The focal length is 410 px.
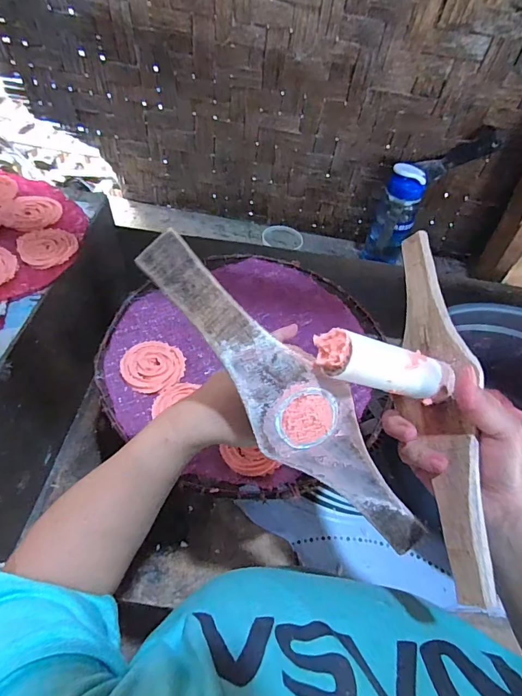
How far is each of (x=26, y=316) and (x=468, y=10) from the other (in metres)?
0.718

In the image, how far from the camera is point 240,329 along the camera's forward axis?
0.253 meters

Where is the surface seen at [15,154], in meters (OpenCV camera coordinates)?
(-0.574, -0.452, 0.961)

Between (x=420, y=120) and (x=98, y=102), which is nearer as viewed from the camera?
(x=420, y=120)

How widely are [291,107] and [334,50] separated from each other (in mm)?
108

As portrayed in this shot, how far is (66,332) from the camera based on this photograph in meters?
0.614

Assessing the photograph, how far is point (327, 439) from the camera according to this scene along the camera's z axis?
0.284m

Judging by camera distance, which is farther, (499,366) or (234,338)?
(499,366)

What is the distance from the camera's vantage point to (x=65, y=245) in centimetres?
60.5

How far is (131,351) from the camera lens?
0.534m

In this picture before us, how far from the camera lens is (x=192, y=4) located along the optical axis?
2.012ft

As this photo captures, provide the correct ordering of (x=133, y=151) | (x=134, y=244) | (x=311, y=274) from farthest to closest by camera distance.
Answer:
1. (x=133, y=151)
2. (x=134, y=244)
3. (x=311, y=274)

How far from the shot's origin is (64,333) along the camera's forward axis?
2.000ft

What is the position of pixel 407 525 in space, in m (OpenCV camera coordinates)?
(0.114, 0.138, 0.318)

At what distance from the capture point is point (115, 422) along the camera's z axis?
18.92 inches

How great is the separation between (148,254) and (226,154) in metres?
0.657

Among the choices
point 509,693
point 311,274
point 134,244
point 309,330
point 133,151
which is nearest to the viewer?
point 509,693

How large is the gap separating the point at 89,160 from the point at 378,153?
2.199 feet

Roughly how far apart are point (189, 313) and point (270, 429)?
0.310 ft

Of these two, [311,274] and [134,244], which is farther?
[134,244]

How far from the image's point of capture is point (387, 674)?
0.851ft

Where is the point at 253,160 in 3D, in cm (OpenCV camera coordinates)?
(-1.5, -36.4, 80.0)

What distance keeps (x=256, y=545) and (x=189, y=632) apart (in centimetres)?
35.9
